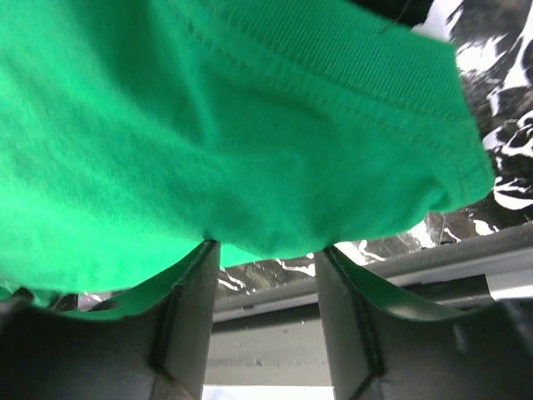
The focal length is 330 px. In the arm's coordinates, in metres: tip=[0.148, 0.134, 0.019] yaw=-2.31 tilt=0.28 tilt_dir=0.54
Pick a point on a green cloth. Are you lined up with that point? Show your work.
Green cloth: at (271, 128)
Where the gripper would land: (265, 246)
Error right in the picture ≈ 0.003 m
Error up in the picture ≈ 0.062 m
Picture right, in the arm's axes = (cos(yaw), sin(yaw)) = (cos(-2.31), sin(-2.31)) = (-0.674, -0.739)
Picture up, in the arm's axes = (-sin(yaw), cos(yaw)) = (0.739, -0.674)
Move = error right * picture right + error up * picture up = 0.003 * (-0.674, -0.739) + 0.062 * (0.739, -0.674) = (0.044, -0.044) m
New position = tip + move = (0.148, 0.134) + (0.044, -0.044) = (0.192, 0.090) m
Distance to move = sqrt(0.044^2 + (-0.044)^2) = 0.062 m
Lined up (within 0.02 m)? 0.062 >= 0.02, so no
